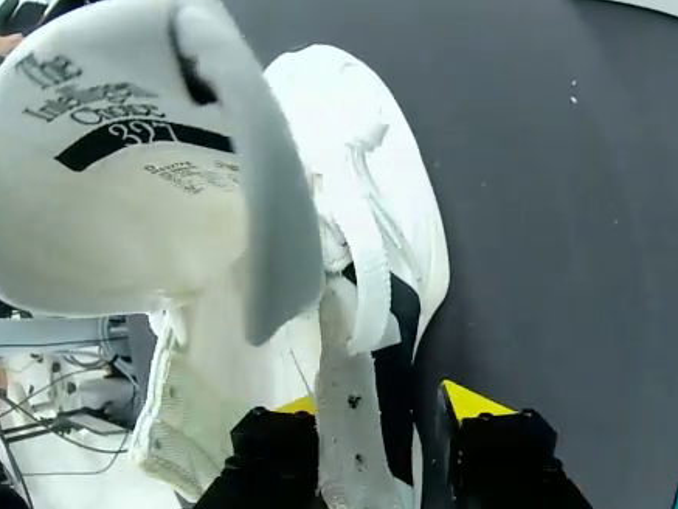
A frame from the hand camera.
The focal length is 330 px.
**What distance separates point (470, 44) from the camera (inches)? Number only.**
6.9

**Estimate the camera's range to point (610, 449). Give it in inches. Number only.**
4.8

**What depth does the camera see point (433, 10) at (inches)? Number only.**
7.3

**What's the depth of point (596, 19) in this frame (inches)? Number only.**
6.0

